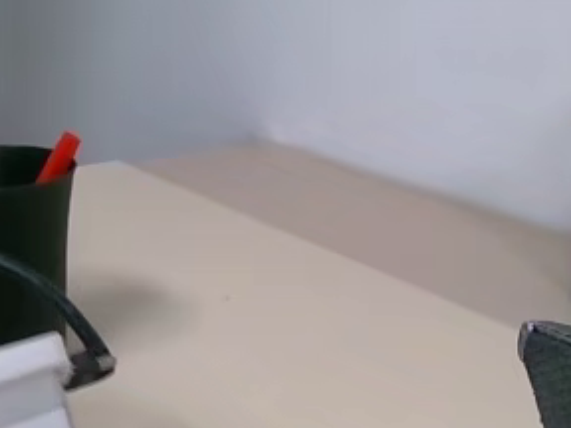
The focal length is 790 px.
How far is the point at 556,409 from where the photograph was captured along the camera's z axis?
0.314 feet

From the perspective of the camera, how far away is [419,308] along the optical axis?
515 mm

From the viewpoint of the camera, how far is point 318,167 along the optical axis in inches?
33.45

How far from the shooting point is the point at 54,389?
246 mm

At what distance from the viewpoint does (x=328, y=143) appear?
0.836 m

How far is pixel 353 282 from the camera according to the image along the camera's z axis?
21.69 inches

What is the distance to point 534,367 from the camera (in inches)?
4.00
